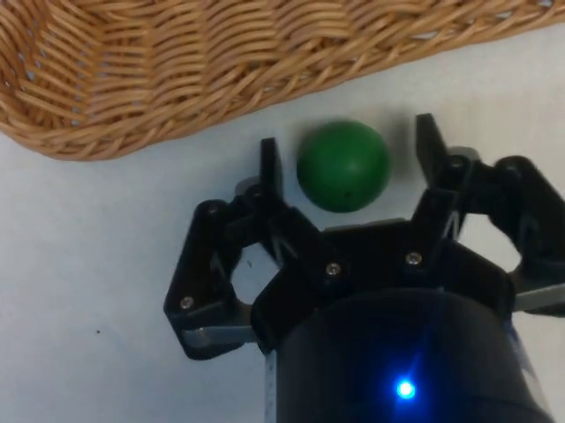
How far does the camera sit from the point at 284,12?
0.20 meters

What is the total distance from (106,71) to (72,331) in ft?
0.64

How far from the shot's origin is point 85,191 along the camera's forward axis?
0.933 ft

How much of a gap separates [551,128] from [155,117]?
192 mm

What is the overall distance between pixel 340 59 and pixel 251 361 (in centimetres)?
23.8

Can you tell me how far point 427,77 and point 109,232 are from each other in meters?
0.19

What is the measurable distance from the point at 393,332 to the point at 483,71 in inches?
7.09

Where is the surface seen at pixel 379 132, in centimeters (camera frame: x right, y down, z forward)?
(4.7, -4.4, 26.7)

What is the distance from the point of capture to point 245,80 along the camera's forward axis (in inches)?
7.44

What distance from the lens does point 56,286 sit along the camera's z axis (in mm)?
323

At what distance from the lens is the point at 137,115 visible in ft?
0.68

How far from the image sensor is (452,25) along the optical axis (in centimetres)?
18.3

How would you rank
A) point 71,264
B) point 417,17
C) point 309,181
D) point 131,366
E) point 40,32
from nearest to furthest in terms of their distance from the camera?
point 417,17 < point 40,32 < point 309,181 < point 71,264 < point 131,366

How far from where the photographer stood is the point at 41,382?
37.4 cm

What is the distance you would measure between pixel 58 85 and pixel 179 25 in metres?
0.05

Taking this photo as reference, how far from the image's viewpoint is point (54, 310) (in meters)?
0.33

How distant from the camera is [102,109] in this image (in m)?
0.21

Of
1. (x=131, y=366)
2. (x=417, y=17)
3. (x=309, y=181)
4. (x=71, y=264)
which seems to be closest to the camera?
(x=417, y=17)

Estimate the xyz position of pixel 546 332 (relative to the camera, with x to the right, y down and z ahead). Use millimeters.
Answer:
(171, 73, 353)

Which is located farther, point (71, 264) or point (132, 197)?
point (71, 264)

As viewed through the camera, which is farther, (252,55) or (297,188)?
(297,188)

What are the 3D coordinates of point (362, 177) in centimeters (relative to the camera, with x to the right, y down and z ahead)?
(3.4, -1.9, 23.3)

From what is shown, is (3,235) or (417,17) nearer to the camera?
(417,17)
